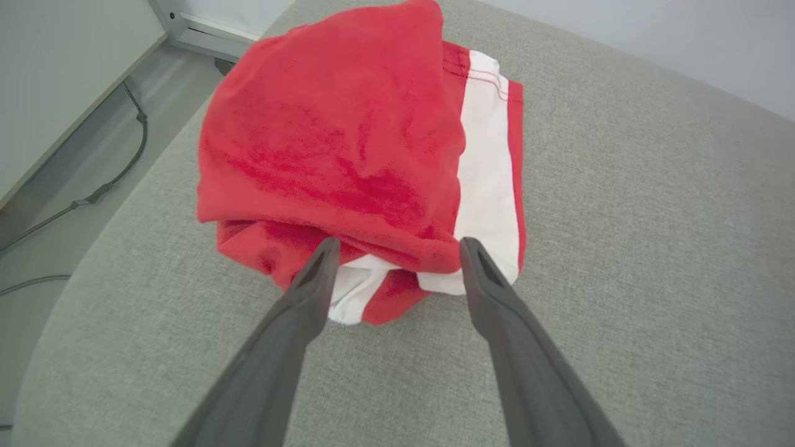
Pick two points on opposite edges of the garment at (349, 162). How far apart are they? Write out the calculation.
Physical size ≈ 17.3 cm
Endpoints: (199, 164), (520, 160)
Size in pixels = √((520 - 199)² + (164 - 160)²) = 321 px
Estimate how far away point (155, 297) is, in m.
0.16
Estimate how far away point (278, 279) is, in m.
0.13
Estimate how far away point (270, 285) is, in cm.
16.0
